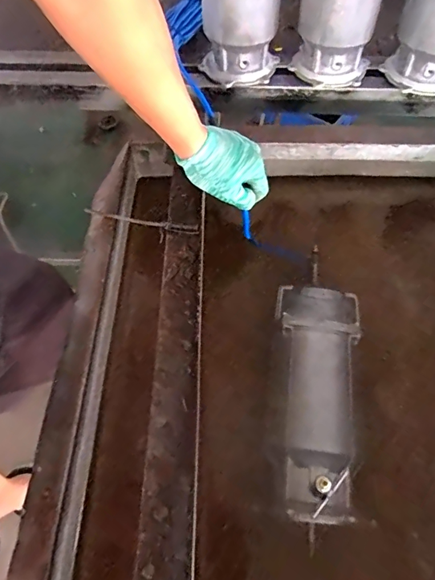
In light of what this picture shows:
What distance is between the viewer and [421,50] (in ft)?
2.01

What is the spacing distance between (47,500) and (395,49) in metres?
0.92

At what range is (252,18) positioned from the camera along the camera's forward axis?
59.7 cm

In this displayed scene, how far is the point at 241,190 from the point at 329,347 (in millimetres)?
237

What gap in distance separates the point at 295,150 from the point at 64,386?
0.46 m

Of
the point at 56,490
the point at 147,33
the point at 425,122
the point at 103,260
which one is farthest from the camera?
the point at 425,122

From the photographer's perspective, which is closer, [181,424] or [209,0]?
[181,424]

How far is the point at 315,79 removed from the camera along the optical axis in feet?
2.26

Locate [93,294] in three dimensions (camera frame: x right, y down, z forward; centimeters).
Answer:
(-14.5, 0.3, 51.0)

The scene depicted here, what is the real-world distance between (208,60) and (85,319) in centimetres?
51.3

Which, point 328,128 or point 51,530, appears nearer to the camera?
point 51,530

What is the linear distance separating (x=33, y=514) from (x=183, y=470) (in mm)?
136

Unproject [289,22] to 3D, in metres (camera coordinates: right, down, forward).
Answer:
(0.147, -0.544, 0.807)

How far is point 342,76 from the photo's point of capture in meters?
0.69

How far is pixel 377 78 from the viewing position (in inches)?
27.56

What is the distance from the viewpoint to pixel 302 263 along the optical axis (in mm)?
659

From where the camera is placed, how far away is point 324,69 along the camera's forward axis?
0.68 meters

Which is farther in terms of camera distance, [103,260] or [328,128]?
[328,128]

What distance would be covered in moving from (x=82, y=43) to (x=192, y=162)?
184 mm

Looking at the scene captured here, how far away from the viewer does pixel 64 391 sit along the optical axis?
45.9 cm

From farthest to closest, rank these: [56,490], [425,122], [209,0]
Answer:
[425,122], [209,0], [56,490]

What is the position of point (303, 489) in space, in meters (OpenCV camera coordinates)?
(0.097, 0.222, 0.504)

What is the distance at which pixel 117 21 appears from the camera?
0.34 m
